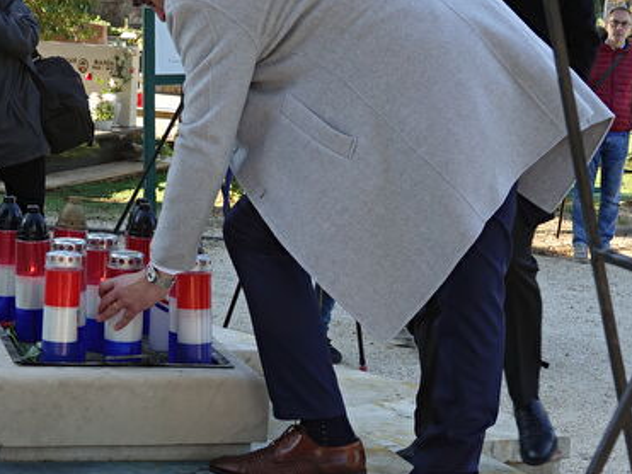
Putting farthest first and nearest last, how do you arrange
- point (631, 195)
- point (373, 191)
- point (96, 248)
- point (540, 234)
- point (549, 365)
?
point (631, 195) > point (540, 234) > point (549, 365) > point (96, 248) > point (373, 191)

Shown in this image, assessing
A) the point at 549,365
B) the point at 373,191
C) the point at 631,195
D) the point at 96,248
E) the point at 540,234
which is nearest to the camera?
the point at 373,191

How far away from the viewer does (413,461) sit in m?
3.48

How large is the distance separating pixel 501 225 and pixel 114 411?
1.00 meters

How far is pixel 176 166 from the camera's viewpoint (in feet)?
9.71

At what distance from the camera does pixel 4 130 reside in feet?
21.0

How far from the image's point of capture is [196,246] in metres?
3.01

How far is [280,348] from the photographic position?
126 inches

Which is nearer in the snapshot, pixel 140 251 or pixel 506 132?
pixel 506 132

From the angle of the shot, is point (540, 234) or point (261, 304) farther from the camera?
point (540, 234)

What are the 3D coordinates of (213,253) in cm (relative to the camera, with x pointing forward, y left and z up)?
(1029, 74, -12)

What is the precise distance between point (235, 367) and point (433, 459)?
1.72 feet

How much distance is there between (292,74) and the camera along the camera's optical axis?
3.02 metres

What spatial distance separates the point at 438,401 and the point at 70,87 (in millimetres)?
3784

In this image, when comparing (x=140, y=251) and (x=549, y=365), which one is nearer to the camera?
(x=140, y=251)

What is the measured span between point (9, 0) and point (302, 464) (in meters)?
3.90

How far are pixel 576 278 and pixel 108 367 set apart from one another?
7.12 meters

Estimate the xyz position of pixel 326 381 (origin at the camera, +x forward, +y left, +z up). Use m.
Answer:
(3.22, -0.02, -0.33)

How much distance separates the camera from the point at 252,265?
3200 millimetres

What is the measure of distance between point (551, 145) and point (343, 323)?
4752 millimetres

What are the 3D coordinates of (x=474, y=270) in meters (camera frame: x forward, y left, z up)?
(3.31, -0.36, -0.08)

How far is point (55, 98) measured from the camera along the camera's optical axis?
6624mm

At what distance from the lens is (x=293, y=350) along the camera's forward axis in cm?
319
